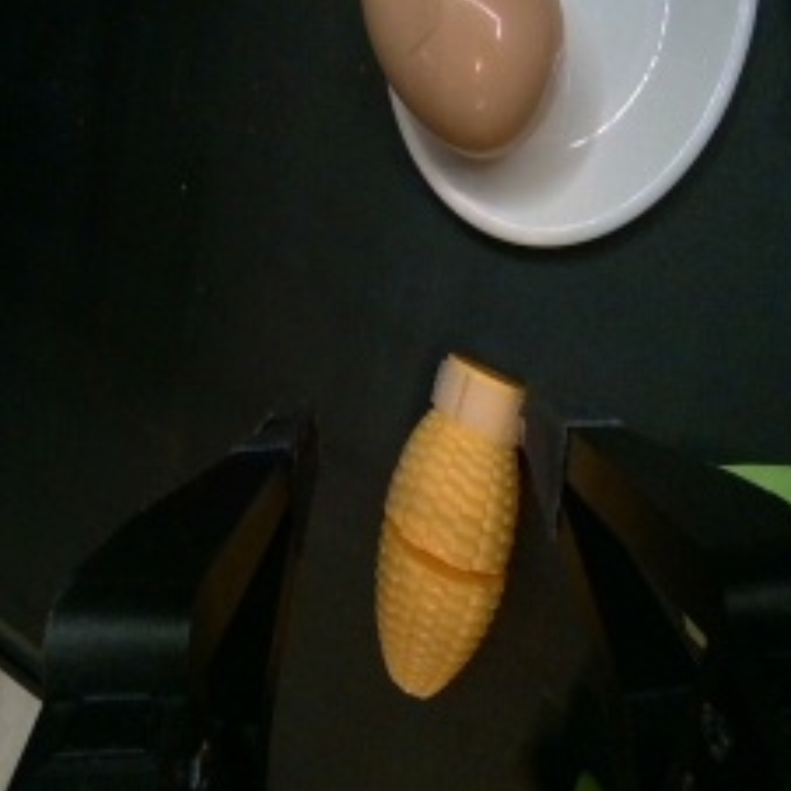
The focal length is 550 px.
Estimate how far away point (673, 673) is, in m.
0.102
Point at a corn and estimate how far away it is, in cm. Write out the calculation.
Position in the image: (446, 540)
Edge pixels: (387, 518), (511, 539)
Apparent size = √((511 − 387)² + (539 − 518)²) = 126 px
Real size ≈ 3.9 cm
Depth = focal length × real size ÷ apparent size = 550 × 3.9 ÷ 126 = 17.0 cm
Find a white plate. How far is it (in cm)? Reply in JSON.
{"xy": [659, 5], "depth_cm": 14.5}
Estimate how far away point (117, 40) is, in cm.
21.1
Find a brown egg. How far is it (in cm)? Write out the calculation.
Position in the image: (463, 15)
Edge pixels: (369, 33), (561, 33)
Apparent size = 561 − 369 = 192 px
Real size ≈ 4.7 cm
Depth = focal length × real size ÷ apparent size = 550 × 4.7 ÷ 192 = 13.5 cm
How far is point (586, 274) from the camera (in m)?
0.164
